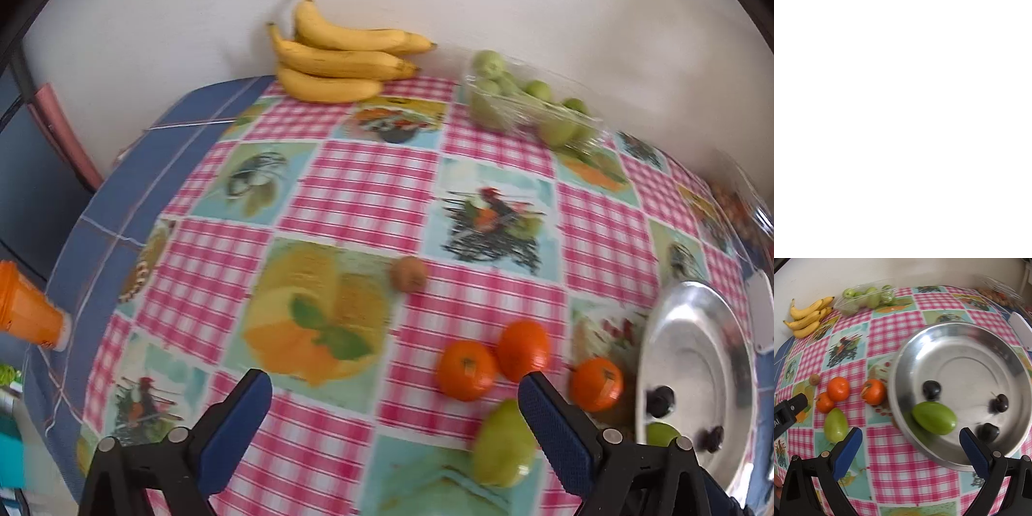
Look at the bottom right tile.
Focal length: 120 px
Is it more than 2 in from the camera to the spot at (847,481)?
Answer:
Yes
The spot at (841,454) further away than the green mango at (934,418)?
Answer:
No
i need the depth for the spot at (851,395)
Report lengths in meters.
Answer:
0.192
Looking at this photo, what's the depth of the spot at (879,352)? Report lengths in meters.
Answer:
0.217
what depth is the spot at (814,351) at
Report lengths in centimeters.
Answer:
26.6
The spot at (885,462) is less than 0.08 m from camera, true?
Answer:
No
